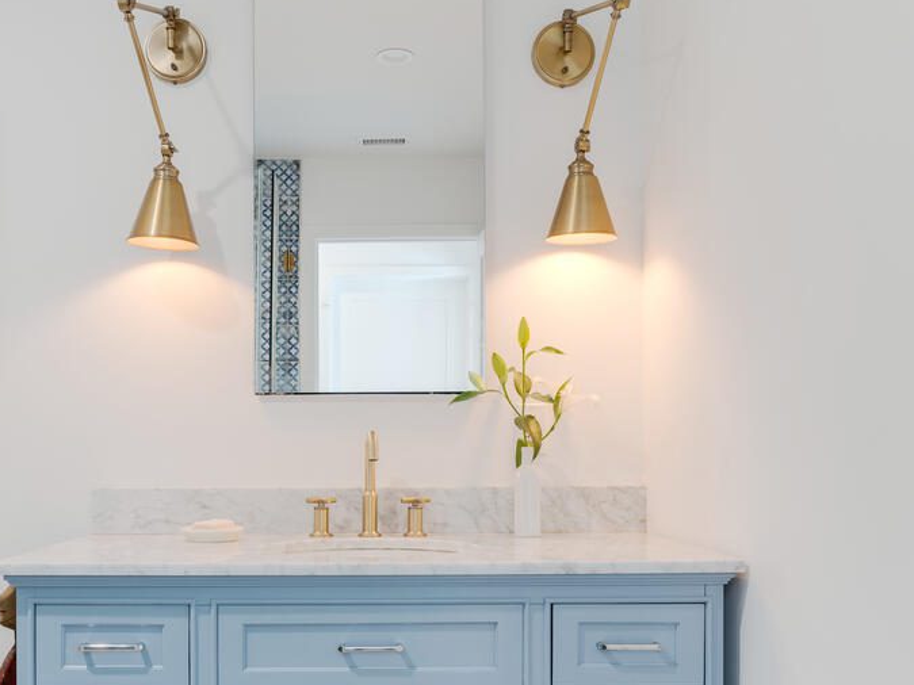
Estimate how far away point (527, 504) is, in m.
2.295
